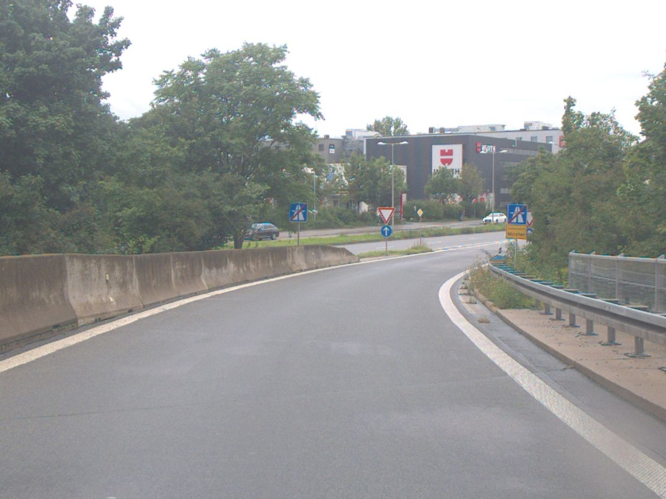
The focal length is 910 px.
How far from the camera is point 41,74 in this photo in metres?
18.0

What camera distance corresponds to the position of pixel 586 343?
1259 cm

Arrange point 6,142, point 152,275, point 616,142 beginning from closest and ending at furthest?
point 6,142 < point 152,275 < point 616,142

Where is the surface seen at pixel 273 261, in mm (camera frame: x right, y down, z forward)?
(-2163, 413, 32935)

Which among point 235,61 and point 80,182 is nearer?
point 80,182

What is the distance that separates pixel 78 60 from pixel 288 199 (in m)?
22.8

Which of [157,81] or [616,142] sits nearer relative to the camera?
[616,142]

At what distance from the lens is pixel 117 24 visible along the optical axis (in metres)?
20.5

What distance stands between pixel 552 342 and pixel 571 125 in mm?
24497

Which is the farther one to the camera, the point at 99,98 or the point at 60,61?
the point at 99,98

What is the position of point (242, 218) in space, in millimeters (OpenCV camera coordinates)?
(-3358, -1105, 33961)

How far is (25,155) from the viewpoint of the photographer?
19577 mm

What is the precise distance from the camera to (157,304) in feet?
60.7

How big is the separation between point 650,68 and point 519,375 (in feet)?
28.1

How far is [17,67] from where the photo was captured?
19.2 metres

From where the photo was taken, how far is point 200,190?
108ft

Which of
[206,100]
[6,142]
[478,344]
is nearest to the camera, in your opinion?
[478,344]

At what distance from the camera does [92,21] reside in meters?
19.6

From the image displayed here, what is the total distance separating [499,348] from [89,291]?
6649mm

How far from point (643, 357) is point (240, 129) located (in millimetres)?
27711

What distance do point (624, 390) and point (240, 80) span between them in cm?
3074

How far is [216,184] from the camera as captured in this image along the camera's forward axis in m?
33.8

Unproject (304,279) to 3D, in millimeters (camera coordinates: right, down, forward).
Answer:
(-899, 931, 29436)
